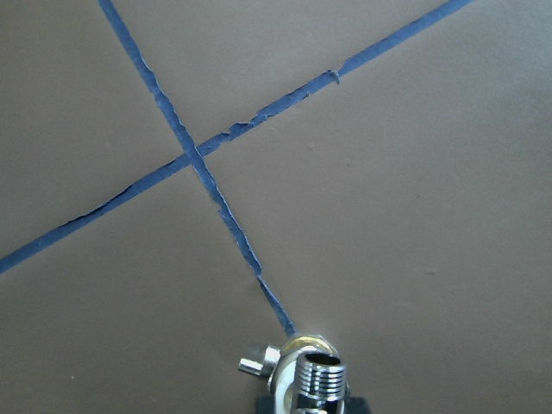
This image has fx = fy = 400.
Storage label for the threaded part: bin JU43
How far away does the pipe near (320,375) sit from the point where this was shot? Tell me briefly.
15 cm from the camera.
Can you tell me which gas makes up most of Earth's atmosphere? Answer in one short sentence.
Nitrogen makes up most of Earth's atmosphere.
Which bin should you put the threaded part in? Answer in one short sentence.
The threaded part should go in bin JU43.
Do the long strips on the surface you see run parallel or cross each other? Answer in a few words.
They cross each other.
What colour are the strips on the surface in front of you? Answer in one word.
Blue
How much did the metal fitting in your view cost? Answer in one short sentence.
I can't tell what the metal fitting cost from a photo.
